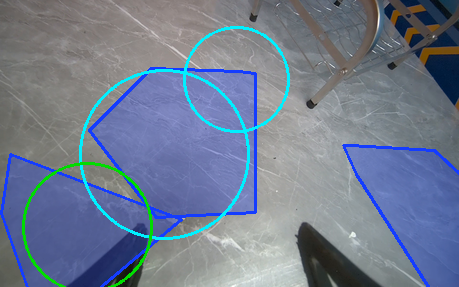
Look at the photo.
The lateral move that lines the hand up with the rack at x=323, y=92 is 17.0cm right.
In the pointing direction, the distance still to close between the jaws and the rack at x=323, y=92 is 21.9cm.
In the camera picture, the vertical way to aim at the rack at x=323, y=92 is up.
